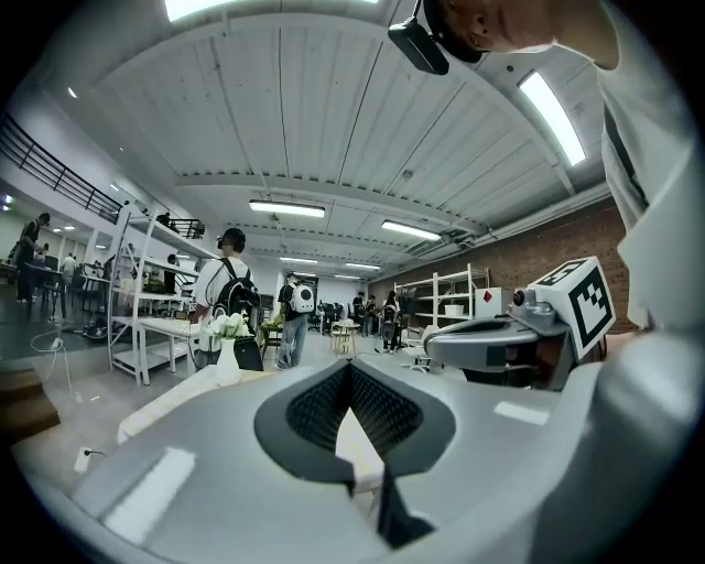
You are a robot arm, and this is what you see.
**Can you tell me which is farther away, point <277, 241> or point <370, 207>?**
Point <277, 241>.

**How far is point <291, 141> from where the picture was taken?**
Approx. 1.56 meters.

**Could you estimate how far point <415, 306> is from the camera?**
Approx. 4.42 meters.

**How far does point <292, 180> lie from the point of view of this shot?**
Approx. 2.19 meters.

